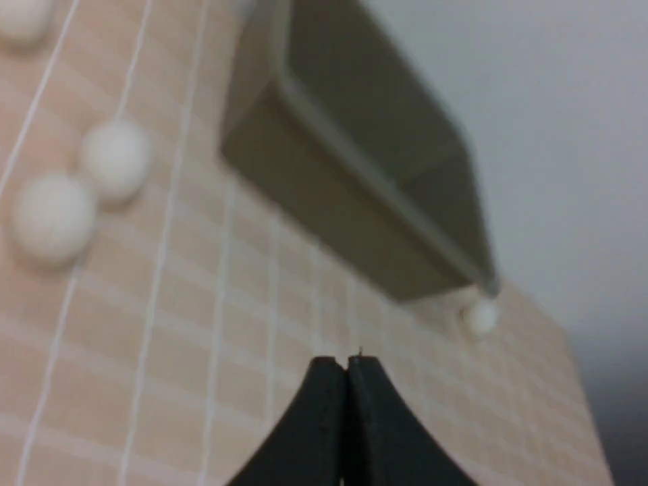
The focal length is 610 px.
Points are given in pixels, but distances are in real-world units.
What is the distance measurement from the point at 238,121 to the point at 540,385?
0.582 metres

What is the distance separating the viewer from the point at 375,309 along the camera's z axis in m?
0.543

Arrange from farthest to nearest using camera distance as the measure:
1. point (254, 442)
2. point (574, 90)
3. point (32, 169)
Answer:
1. point (574, 90)
2. point (254, 442)
3. point (32, 169)

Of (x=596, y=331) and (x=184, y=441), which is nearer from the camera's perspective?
(x=184, y=441)

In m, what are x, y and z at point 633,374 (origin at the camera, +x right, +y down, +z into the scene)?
(0.602, 0.257, 1.180)

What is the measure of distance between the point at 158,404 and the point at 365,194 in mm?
228

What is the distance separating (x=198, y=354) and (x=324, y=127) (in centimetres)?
16.7

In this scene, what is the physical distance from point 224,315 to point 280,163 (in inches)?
5.07

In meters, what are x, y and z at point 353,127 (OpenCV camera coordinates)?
(0.032, -0.126, 0.663)

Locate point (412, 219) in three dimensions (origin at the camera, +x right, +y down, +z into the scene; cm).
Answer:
(6.9, -1.8, 47.5)

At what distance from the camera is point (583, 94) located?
68.2 centimetres

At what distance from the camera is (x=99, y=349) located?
30.9 cm

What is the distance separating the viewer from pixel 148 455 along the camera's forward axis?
1.003 feet

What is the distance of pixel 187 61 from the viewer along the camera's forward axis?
46.1 cm

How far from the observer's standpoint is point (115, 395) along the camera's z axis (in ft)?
1.001

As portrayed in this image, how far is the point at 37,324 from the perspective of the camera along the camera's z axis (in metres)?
0.288

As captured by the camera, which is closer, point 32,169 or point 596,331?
point 32,169

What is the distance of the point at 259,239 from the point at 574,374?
0.709 m

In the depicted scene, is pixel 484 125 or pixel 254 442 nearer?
pixel 254 442

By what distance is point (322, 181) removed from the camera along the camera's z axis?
46.8 centimetres

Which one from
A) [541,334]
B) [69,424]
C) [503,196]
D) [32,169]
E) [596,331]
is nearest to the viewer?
[69,424]

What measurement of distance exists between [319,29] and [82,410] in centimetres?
41.5

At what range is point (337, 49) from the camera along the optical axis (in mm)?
594
